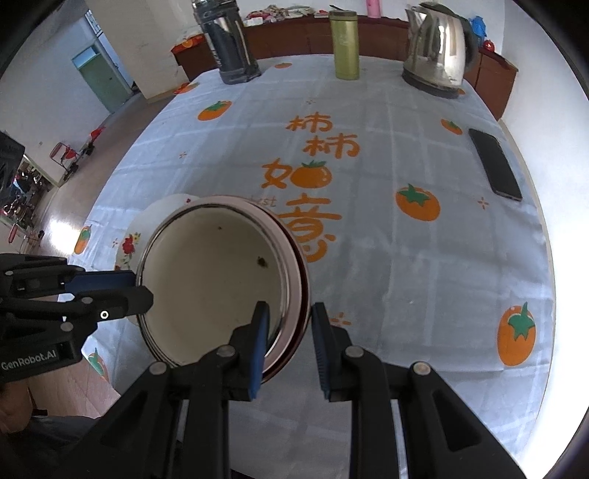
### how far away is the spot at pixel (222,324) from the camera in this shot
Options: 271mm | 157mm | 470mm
157mm

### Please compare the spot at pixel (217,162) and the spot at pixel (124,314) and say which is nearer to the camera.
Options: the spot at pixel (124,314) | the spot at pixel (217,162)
the spot at pixel (124,314)

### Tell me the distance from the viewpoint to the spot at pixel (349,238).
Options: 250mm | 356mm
250mm

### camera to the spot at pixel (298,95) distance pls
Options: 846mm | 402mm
402mm

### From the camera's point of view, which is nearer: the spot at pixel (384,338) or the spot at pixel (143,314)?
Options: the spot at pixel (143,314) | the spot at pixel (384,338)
the spot at pixel (143,314)

